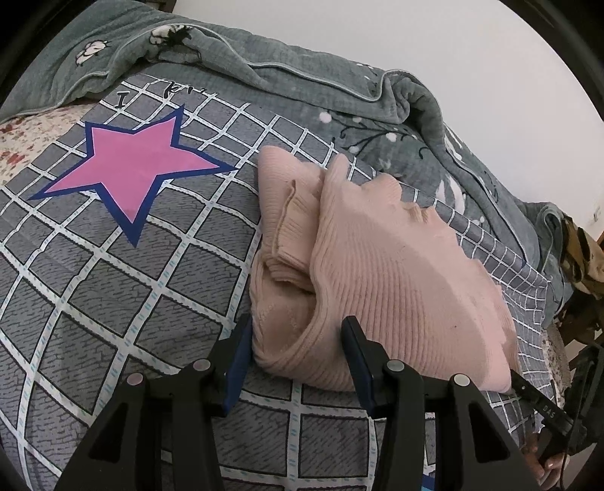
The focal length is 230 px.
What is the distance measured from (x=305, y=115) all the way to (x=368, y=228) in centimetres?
22.3

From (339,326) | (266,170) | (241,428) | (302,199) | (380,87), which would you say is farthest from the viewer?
(380,87)

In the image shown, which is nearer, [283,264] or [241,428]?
[241,428]

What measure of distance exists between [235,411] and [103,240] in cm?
11.5

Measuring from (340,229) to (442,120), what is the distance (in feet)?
1.162

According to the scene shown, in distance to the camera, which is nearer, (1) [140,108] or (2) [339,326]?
(2) [339,326]

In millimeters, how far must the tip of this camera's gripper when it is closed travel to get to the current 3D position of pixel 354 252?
57

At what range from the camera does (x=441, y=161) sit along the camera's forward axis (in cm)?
33.7

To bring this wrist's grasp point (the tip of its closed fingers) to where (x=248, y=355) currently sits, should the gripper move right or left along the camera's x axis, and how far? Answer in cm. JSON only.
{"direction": "left", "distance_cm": 2.2}

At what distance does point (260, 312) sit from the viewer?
0.370 feet

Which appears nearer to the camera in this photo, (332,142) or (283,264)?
(283,264)

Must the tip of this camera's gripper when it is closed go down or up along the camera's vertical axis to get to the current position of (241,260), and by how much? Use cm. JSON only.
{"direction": "up", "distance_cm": 3.7}

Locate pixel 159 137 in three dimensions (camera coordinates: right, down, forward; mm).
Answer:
(-137, -124, 175)

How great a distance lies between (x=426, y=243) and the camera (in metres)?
0.253

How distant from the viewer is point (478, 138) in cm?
53.0

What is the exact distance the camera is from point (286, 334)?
0.107 metres

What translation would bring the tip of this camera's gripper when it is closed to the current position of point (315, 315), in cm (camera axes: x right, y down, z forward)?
(0.8, -0.9, -2.0)

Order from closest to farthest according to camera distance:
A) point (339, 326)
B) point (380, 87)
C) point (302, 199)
1. point (339, 326)
2. point (302, 199)
3. point (380, 87)

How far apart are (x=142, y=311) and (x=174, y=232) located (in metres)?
0.057

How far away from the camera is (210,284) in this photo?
0.118 m

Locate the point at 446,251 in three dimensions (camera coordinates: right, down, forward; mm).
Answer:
(199, -15, 268)

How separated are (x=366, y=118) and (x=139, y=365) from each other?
401 millimetres

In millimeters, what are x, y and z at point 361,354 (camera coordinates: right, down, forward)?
(25, 36, 85)

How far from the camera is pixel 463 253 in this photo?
0.308m

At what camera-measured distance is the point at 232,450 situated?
69mm

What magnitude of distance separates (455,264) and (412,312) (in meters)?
0.184

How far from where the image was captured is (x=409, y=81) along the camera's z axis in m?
0.268
